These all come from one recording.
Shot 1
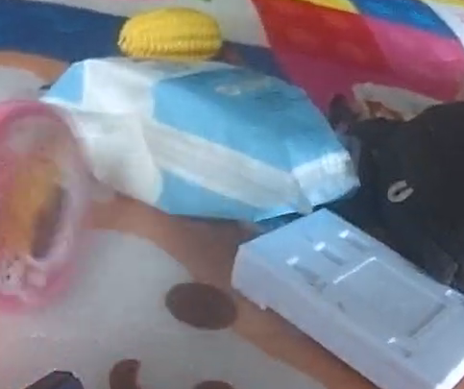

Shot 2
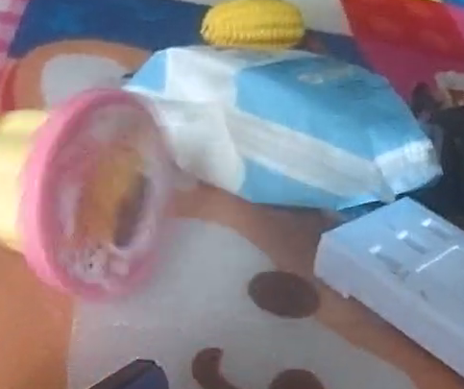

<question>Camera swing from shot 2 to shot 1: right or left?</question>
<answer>right</answer>
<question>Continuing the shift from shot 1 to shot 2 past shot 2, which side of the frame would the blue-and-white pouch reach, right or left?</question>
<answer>right</answer>
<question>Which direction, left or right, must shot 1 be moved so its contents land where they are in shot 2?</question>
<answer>right</answer>
